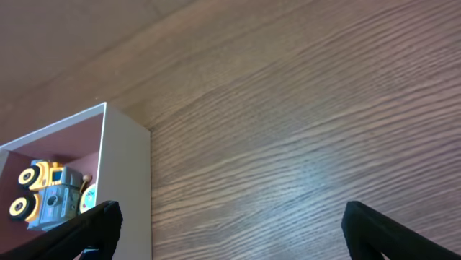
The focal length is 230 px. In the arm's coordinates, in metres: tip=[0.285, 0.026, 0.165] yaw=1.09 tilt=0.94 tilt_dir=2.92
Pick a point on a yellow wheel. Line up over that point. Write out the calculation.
Yellow wheel: at (29, 174)
Spot straight below the gripper: (283, 235)
Gap right in the picture ~ -0.344 m
Gap up in the picture ~ 0.079 m
Picture right, in the arm's axes = (cos(yaw), sin(yaw)) = (cos(1.09), sin(1.09)) = (0.462, 0.887)
Picture up, in the arm's axes = (-sin(yaw), cos(yaw)) = (-0.887, 0.462)
Move = gap right * picture right + gap up * picture up = -0.344 * (0.462, 0.887) + 0.079 * (-0.887, 0.462) = (-0.229, -0.269) m
New position = tip + move = (0.285, 0.026) + (-0.229, -0.269) = (0.056, -0.243) m
Length of the move = sqrt((-0.229)**2 + (-0.269)**2) = 0.353 m
Already lined up (within 0.02 m)? 0.353 >= 0.02, so no
